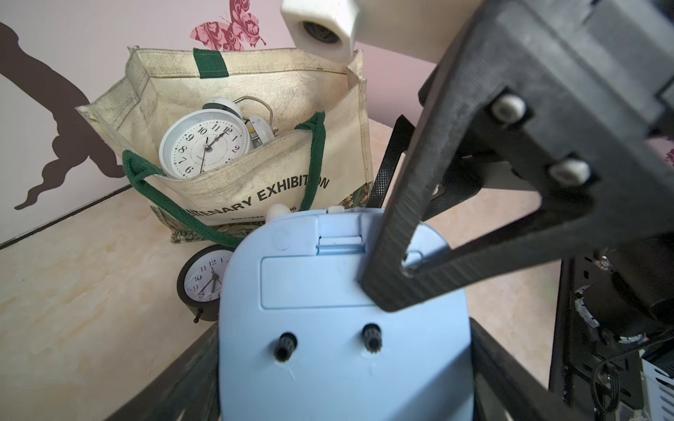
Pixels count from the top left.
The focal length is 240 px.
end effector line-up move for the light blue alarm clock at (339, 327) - 0.0 cm left / 1.9 cm up.
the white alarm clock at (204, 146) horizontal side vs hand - Left.
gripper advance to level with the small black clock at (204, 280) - 17.2 cm.
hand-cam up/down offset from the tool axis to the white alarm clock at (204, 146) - 1.6 cm up.
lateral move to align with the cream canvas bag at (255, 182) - 8.6 cm left.
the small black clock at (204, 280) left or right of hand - Left.
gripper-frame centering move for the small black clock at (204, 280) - 17.9 cm left / 14.0 cm down.
